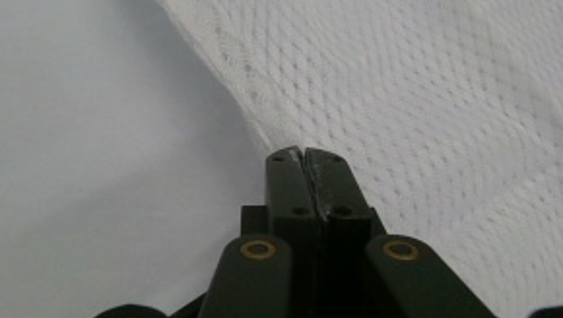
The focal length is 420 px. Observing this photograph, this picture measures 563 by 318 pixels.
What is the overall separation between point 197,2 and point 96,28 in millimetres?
35

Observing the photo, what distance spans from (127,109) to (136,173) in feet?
0.07

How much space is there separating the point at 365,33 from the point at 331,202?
0.11 metres

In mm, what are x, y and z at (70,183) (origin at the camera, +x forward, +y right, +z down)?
(112, -58, 7)

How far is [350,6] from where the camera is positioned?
0.579 feet

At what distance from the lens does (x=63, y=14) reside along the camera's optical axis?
131 millimetres

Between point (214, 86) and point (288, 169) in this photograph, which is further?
point (214, 86)

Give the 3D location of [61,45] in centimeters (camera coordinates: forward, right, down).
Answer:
(12.7, -6.7, -3.5)

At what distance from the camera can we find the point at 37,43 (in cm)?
12.5

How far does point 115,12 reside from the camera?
0.14m

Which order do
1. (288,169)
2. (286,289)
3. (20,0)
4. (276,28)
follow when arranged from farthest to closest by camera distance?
(276,28)
(20,0)
(288,169)
(286,289)

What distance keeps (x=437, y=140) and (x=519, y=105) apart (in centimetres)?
5.0

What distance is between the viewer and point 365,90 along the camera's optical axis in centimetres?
16.4

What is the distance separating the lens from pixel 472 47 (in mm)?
191

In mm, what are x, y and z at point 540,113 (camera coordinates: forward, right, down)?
(189, 113, -20)

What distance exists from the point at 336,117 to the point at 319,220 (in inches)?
2.93

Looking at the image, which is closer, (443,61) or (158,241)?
(158,241)

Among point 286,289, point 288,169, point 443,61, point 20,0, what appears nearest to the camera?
point 286,289

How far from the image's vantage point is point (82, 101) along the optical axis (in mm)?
122

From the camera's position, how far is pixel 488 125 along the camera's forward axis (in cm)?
17.6

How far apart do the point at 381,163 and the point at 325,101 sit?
0.03m

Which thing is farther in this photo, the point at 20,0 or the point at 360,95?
the point at 360,95

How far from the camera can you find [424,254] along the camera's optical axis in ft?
0.25
